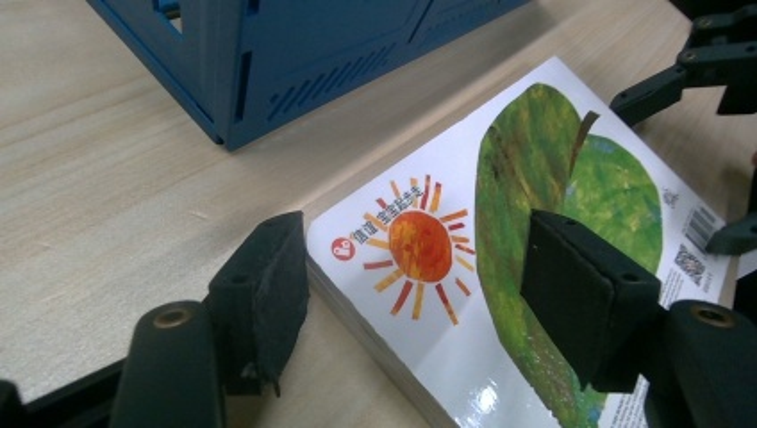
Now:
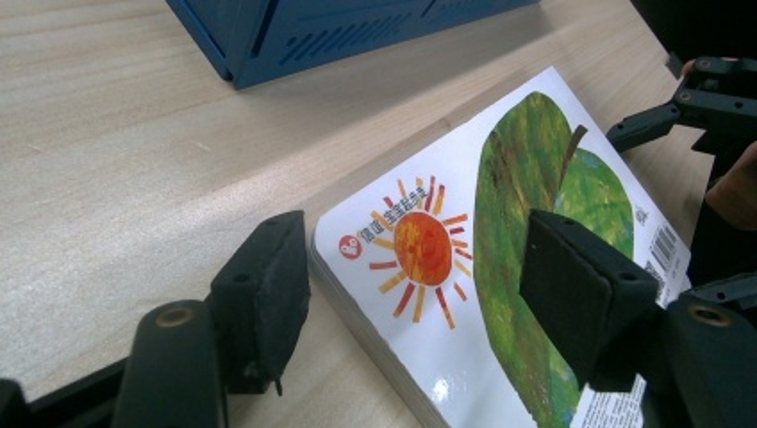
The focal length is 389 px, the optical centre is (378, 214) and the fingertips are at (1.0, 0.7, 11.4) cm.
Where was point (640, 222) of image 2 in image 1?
[668, 204]
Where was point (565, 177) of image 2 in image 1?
[575, 165]
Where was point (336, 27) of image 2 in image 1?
[318, 75]
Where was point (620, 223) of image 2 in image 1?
[644, 207]
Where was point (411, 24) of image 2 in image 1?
[399, 52]
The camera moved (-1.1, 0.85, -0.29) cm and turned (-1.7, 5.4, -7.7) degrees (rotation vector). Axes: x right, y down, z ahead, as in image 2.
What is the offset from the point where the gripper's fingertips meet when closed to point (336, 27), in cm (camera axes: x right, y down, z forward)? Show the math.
Same point in image 1: (318, 75)
Lens distortion: small
Without the rotation = (318, 75) rotated by (1.7, -5.4, 7.7) degrees = (300, 50)
Parallax in x = 300 - 336 = -36 px
Pixels from centre = 300 - 378 = -78 px
Depth = (focal length × move right - pixels from centre × move ahead) / parallax = (389 × (-1.1) - (-78) × (-0.29)) / (-36) = (-427.9 - 22.62) / (-36) = -450.52 / (-36) = 12.5 cm
Right of the camera = (x - centre x) × depth / focal length = (336 - 378) × 12.5 / 389 = -1.3 cm
Down from the camera = (y - centre y) × depth / focal length = (27 - 214) × 12.5 / 389 = -6.0 cm
Offset = (right, down, depth) - fingertips = (-1.3, -6.0, 12.5) - (1.0, 0.7, 11.4) = (-2.3, -6.7, 1.1) cm
Would the fingertips close on that exact spot? no
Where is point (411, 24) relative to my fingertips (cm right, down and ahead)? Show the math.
Same point in image 1: (399, 52)
Lens distortion: small
Without the rotation = (399, 52) rotated by (1.7, -5.4, 7.7) degrees = (385, 41)
Parallax in x = 385 - 411 = -26 px
Pixels from centre = 385 - 378 = 7 px
Depth = (focal length × move right - pixels from centre × move ahead) / parallax = (389 × (-1.1) - 7 × (-0.29)) / (-26) = (-427.9 - (-2.03)) / (-26) = -425.87 / (-26) = 16.4 cm
Right of the camera = (x - centre x) × depth / focal length = (411 - 378) × 16.4 / 389 = 1.4 cm
Down from the camera = (y - centre y) × depth / focal length = (24 - 214) × 16.4 / 389 = -8.0 cm
Offset = (right, down, depth) - fingertips = (1.4, -8.0, 16.4) - (1.0, 0.7, 11.4) = (0.4, -8.7, 5.0) cm
Would the fingertips close on that exact spot? no
